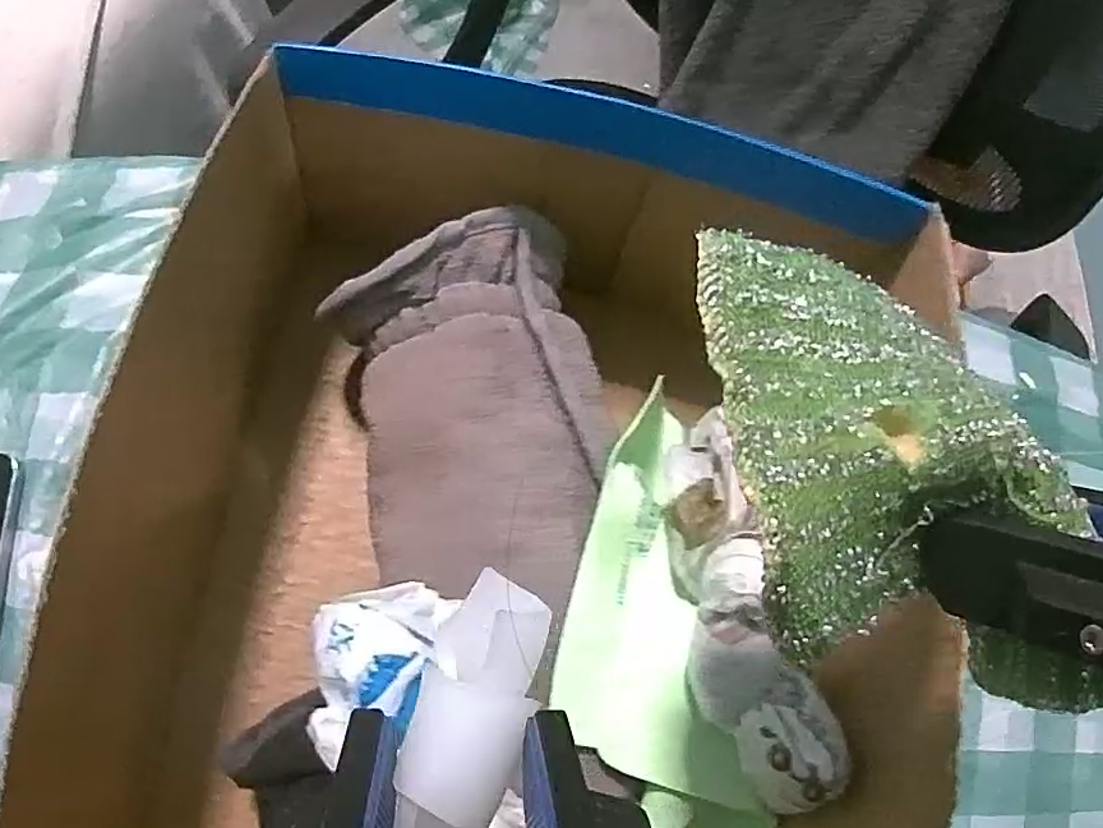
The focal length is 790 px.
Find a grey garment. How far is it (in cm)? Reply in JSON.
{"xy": [480, 391], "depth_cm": 24.4}
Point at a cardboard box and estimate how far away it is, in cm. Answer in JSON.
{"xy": [217, 518], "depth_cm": 28.1}
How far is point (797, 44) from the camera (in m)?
0.485
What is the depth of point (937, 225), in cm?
20.6
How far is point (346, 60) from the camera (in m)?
0.215
